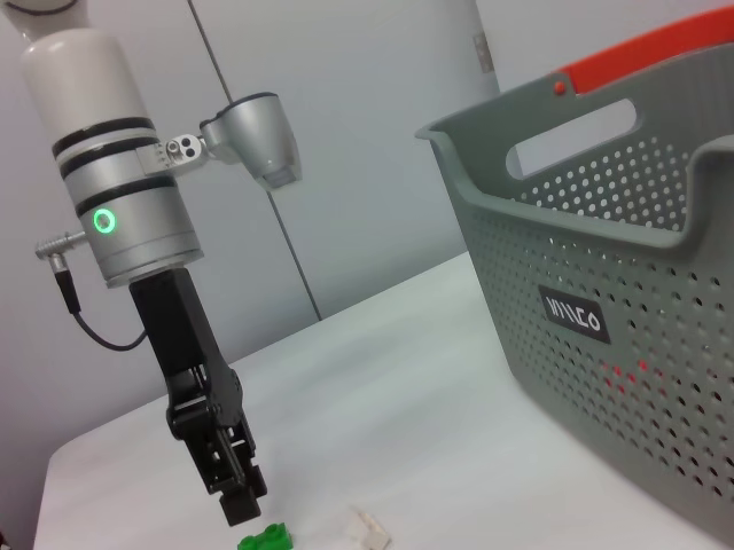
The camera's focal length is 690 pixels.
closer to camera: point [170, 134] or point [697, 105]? point [697, 105]
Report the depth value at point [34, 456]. about 76 centimetres
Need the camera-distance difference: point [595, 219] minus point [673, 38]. about -21 centimetres
